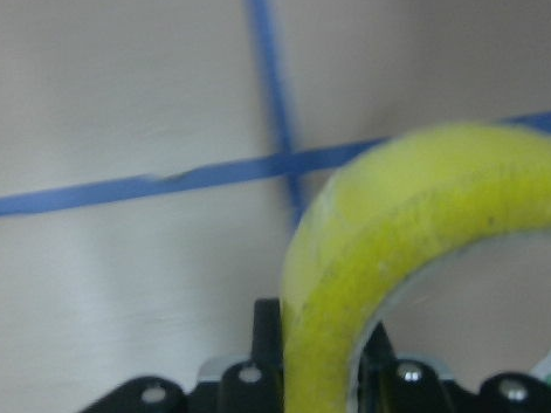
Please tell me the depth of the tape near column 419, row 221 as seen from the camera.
From the lens, the tape near column 419, row 221 is about 117 millimetres away.
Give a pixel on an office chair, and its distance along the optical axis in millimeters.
I can't see the office chair here.
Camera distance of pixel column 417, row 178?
Relative to the camera, pixel column 417, row 178 sits at a depth of 126 millimetres.
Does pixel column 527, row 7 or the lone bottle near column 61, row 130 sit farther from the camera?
I can't find the lone bottle in this picture.
